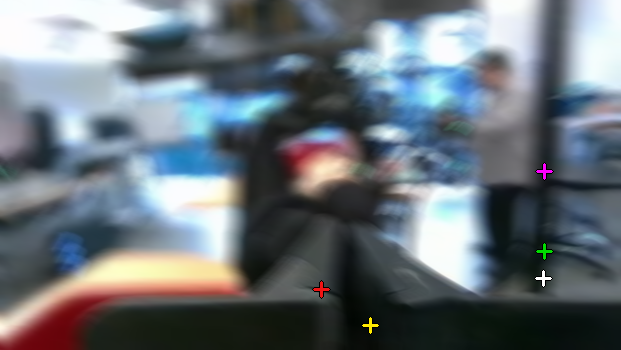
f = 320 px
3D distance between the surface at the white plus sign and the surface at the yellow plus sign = 746 millimetres
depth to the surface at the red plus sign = 60 millimetres
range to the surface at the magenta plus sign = 583 millimetres
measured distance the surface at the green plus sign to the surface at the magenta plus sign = 165 millimetres
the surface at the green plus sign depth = 620 millimetres
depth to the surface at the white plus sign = 638 millimetres
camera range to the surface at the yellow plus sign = 74 millimetres
